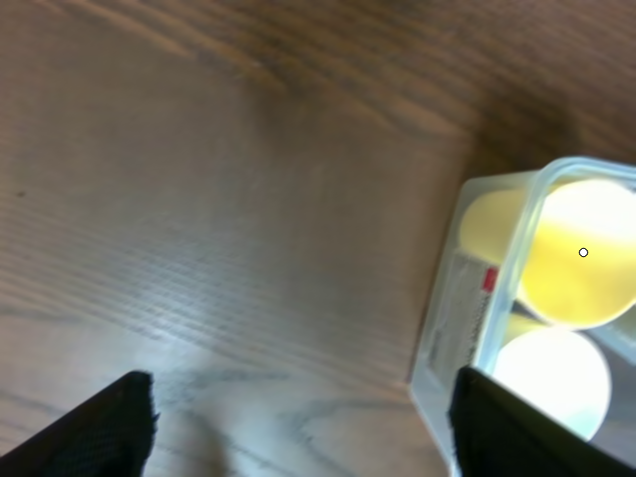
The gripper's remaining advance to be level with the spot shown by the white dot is 143 mm.
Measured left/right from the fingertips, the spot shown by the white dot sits 164 mm right.
